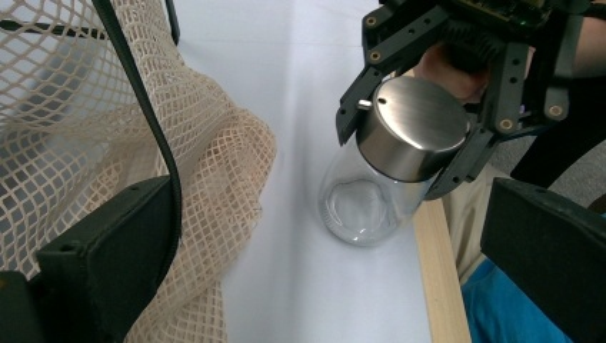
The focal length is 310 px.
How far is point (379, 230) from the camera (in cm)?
21.8
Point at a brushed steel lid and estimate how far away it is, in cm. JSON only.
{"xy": [413, 129], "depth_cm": 14.3}
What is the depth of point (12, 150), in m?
0.244
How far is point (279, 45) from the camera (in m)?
0.343
